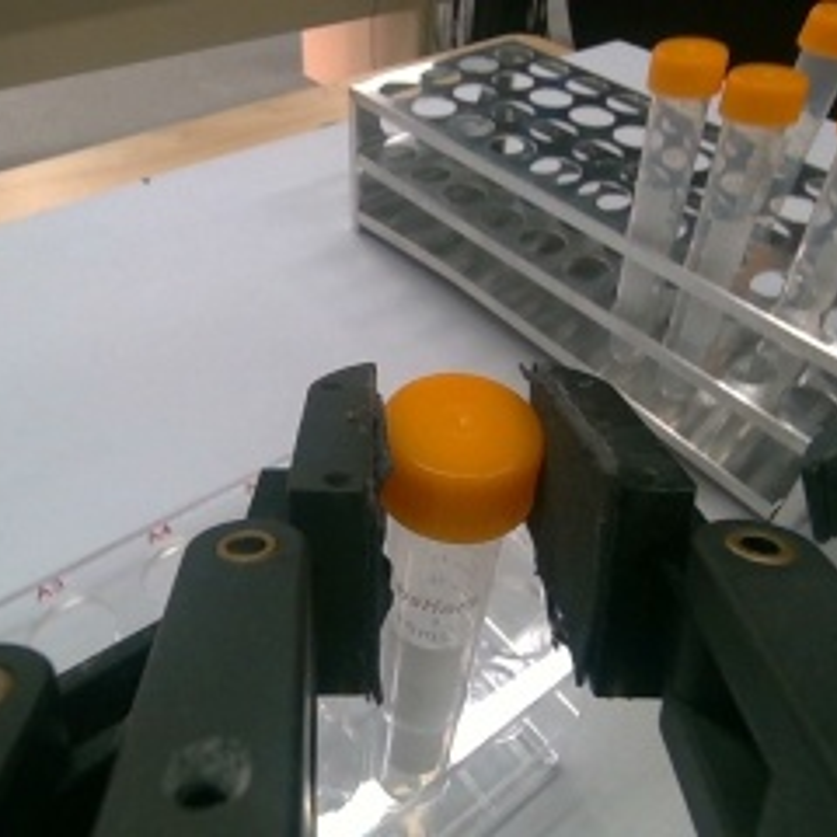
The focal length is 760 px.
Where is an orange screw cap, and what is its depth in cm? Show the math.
Location: (688, 61)
Edge pixels: (650, 66), (723, 66)
Apparent size = 723 − 650 = 73 px
True size ≈ 2.0 cm
Depth = focal length × true size ÷ apparent size = 760 × 2.0 ÷ 73 = 20.8 cm
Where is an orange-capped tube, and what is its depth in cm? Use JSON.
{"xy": [462, 423], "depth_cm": 9.0}
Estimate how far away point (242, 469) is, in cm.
27.2
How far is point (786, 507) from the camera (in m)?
0.240
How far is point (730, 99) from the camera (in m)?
0.205
